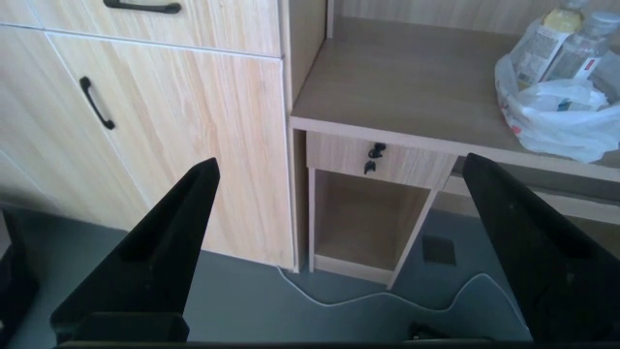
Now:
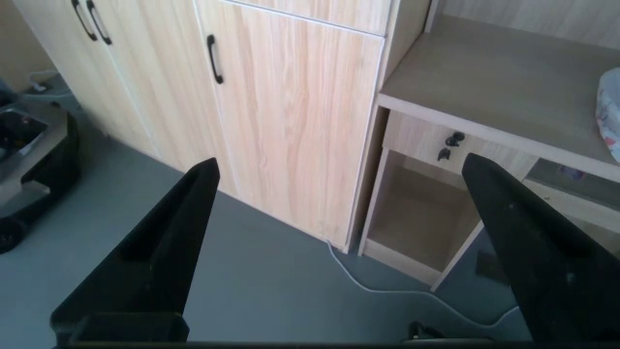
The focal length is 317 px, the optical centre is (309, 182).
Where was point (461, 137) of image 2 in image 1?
[383, 147]
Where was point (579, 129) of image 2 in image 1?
[488, 120]
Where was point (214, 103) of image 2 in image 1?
[111, 149]
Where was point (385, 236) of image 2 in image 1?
[332, 248]
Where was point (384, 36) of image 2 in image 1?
[280, 57]
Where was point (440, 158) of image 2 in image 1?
[366, 171]
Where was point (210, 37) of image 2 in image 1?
[84, 79]
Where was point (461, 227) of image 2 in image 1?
[402, 223]
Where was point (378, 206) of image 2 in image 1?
[318, 220]
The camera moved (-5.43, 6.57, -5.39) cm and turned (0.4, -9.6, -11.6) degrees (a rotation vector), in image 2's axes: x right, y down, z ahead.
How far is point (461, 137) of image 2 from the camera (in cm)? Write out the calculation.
Match in image 1: (383, 147)
Lens distortion: small
With the camera's turn undone = (383, 147) rotated by (-0.4, 9.6, 11.6) degrees = (447, 169)
Parallax in y = 169 - 137 = 32 px
Pixels from centre = 169 - 182 = -13 px
Depth = (focal length * move down - pixels from centre * move ahead) / parallax = (317 * 6.57 - (-13) * (-5.39)) / 32 = (2082.69 - 70.07) / 32 = 2012.62 / 32 = 62.9 cm
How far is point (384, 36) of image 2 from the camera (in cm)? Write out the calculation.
Match in image 1: (280, 57)
Lens distortion: small
With the camera's turn undone = (280, 57) rotated by (-0.4, 9.6, 11.6) degrees = (358, 61)
Parallax in x = 358 - 384 = -26 px
Pixels from centre = 358 - 309 = 49 px
Depth = (focal length * move right - pixels from centre * move ahead) / parallax = (317 * (-5.43) - 49 * (-5.39)) / (-26) = (-1721.31 - (-264.11)) / (-26) = -1457.2 / (-26) = 56.0 cm
